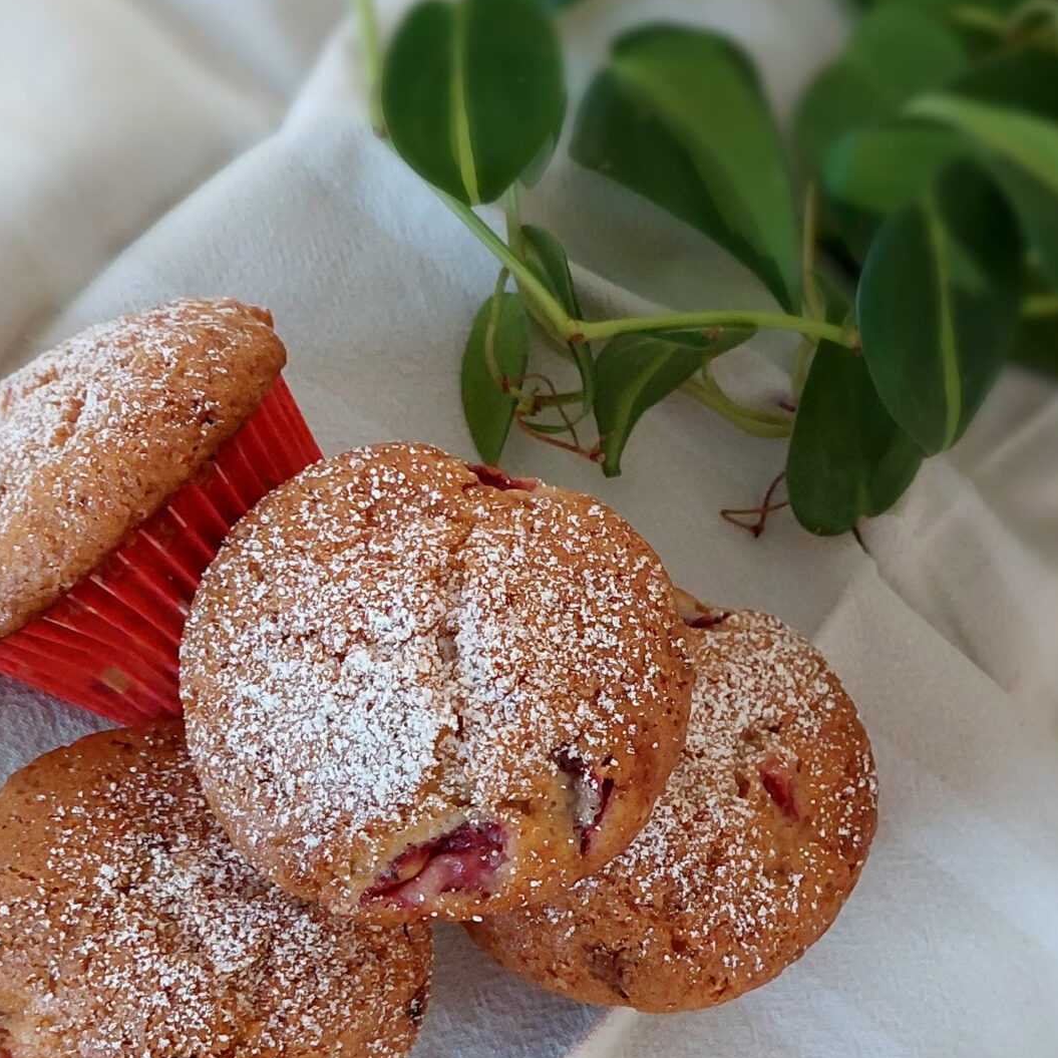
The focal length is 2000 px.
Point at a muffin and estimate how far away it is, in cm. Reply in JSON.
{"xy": [434, 687], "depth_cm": 27.0}
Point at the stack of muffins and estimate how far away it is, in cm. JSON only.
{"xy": [332, 756], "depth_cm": 26.8}
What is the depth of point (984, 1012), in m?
0.350
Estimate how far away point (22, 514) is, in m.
0.277
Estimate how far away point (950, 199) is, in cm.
27.0
